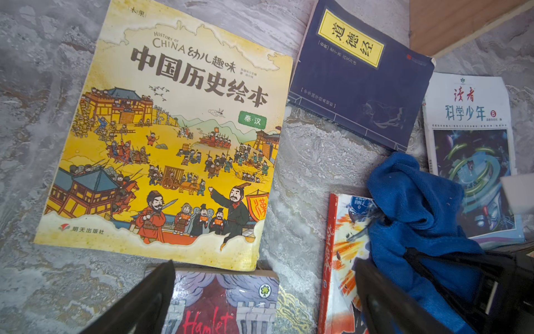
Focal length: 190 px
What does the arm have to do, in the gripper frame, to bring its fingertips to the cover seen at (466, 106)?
right: 32.8cm, up: 2.9cm, forward: 24.8cm
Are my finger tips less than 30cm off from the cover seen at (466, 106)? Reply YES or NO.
NO
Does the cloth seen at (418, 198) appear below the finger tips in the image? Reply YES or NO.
NO
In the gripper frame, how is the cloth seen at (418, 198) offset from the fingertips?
right: 17.6cm, down: 4.3cm, forward: 11.3cm
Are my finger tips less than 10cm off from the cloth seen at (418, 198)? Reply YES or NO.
NO
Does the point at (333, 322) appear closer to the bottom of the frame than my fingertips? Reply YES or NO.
YES
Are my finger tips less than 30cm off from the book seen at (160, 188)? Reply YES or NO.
YES
